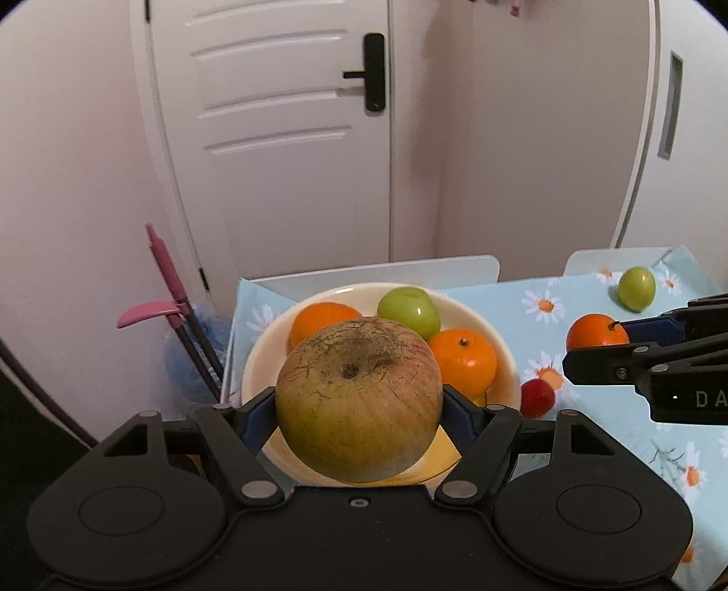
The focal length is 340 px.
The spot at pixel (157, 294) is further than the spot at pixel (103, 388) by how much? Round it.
36 centimeters
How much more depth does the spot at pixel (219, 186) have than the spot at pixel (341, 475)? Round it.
93 centimeters
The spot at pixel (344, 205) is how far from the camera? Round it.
118 centimeters
